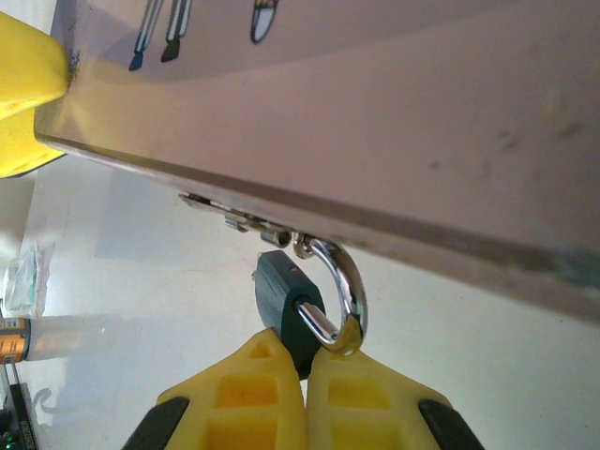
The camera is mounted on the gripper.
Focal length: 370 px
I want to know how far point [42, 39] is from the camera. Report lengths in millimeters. 102 millimeters
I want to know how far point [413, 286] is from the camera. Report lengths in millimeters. 114 millimeters
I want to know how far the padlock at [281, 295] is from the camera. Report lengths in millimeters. 87 millimeters
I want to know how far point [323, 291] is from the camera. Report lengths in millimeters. 139 millimeters
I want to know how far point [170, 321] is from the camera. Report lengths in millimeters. 215 millimeters
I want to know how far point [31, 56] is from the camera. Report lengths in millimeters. 99 millimeters
